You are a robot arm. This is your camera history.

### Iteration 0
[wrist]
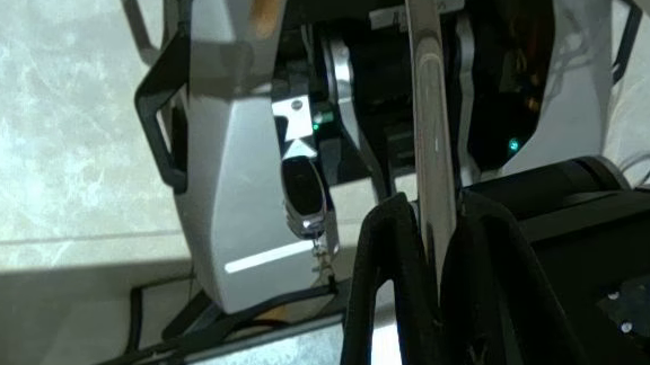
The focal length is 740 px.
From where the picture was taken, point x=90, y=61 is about 992 mm away.
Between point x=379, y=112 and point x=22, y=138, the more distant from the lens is point x=22, y=138.
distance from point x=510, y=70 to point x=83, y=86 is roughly 556 mm

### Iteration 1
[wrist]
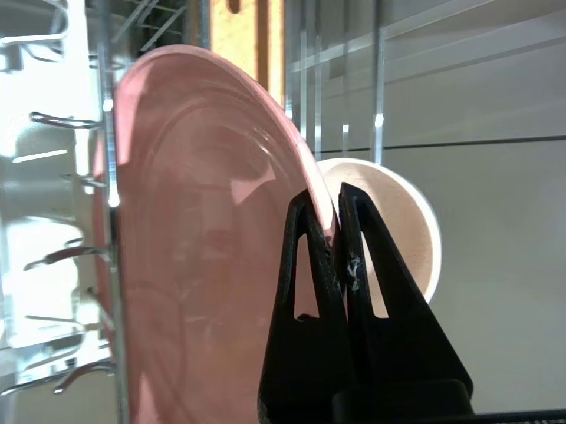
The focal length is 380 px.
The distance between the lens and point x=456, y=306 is 336 mm.
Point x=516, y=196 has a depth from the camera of 282 mm.
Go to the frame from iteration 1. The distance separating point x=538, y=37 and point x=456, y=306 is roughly 222 mm.
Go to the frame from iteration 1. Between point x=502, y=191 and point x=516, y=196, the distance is 12 mm.
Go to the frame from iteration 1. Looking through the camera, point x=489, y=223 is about 303 mm away.
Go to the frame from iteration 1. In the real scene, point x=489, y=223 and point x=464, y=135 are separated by 76 mm, point to point.
